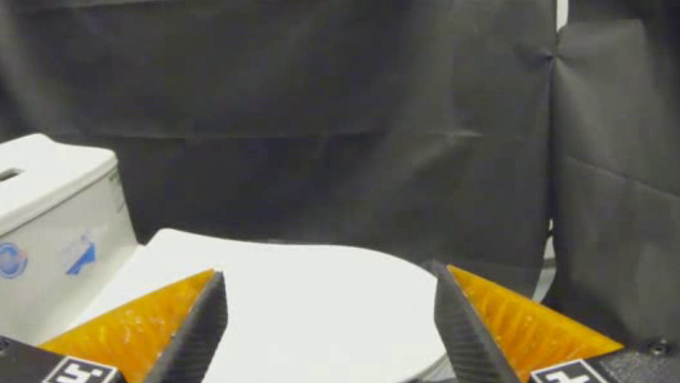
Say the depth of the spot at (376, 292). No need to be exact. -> 54 cm, roughly.
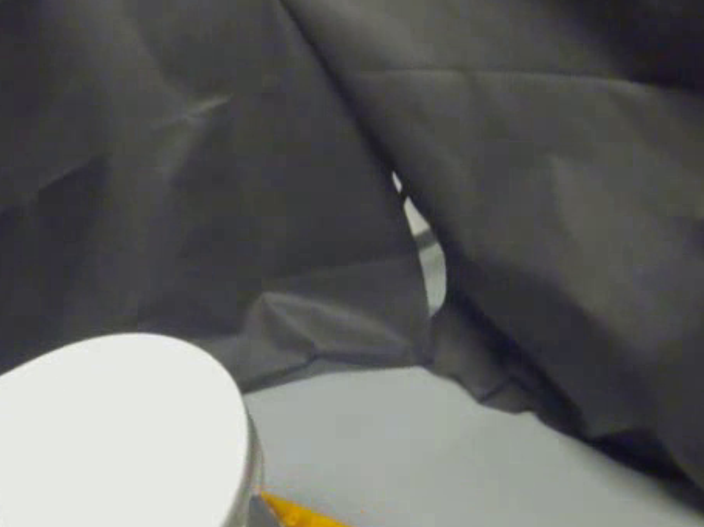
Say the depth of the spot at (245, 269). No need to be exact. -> 102 cm, roughly.
